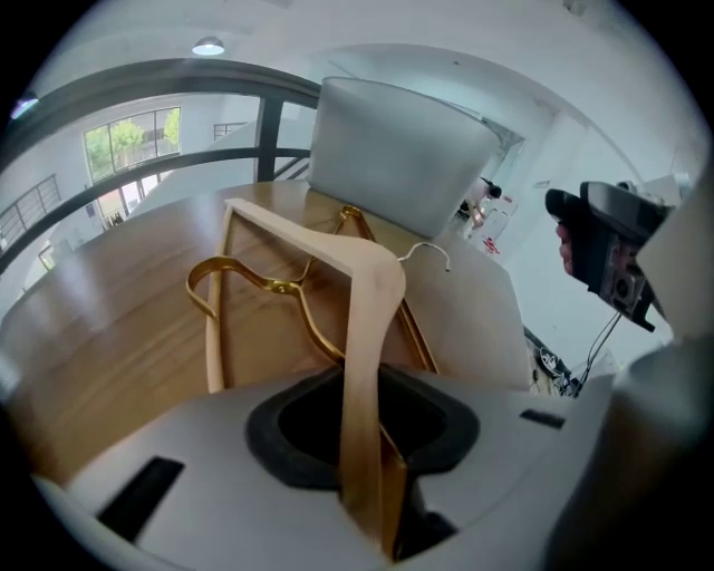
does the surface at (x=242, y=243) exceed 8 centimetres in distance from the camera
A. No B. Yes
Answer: B.
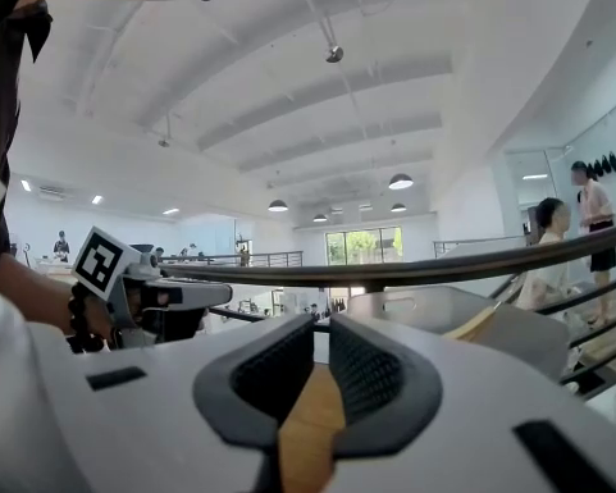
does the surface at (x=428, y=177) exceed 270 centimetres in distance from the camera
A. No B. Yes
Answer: B.
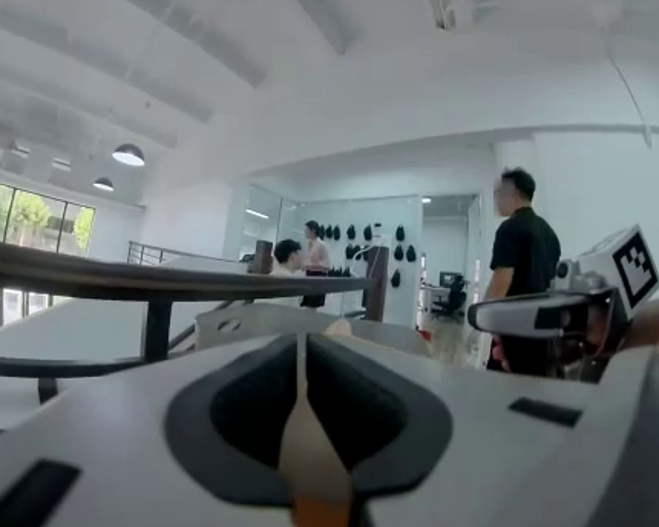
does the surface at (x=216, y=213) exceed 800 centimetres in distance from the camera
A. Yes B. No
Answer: B.
